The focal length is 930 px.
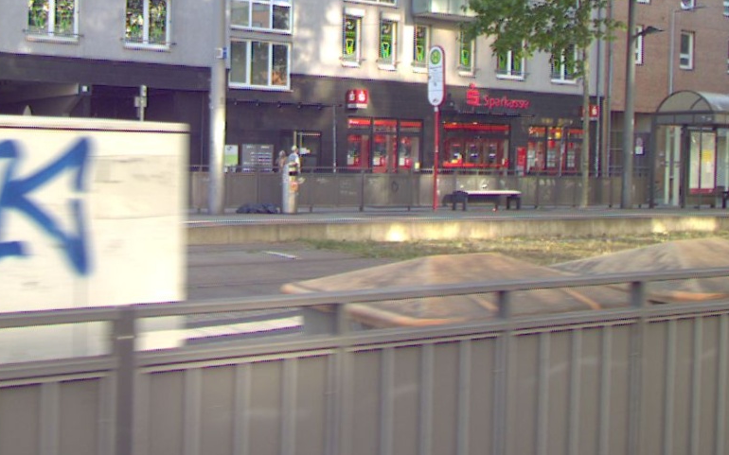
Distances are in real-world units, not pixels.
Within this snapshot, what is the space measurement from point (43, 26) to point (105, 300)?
2717 cm

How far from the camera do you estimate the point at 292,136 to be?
3387 cm

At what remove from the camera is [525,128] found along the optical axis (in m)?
43.4

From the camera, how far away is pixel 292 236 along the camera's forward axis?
53.3 feet

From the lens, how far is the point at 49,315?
2523 millimetres

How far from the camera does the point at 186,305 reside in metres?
2.71

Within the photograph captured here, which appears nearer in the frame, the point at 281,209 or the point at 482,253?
the point at 482,253

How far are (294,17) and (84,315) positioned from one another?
31817 mm

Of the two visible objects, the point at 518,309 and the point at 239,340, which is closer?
the point at 518,309

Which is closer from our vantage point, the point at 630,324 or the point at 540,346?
the point at 540,346

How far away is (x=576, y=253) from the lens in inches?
654

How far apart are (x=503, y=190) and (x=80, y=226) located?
21.7m

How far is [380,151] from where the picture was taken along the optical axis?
1477 inches

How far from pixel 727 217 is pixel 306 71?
597 inches

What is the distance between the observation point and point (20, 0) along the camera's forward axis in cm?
2679

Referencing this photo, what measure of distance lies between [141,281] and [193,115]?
29.8 metres

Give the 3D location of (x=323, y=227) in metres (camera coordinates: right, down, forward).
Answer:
(-0.77, 0.00, 16.69)

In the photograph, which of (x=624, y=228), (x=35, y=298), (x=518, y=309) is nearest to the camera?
(x=35, y=298)

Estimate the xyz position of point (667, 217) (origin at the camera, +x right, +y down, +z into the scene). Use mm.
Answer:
(6762, -275, 22970)

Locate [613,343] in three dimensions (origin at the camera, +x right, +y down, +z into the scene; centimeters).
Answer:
(89, 40, 370)

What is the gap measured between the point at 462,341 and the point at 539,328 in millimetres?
419

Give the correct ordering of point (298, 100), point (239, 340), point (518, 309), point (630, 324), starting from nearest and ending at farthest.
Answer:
point (518, 309) < point (630, 324) < point (239, 340) < point (298, 100)

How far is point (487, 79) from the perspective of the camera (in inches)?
1569
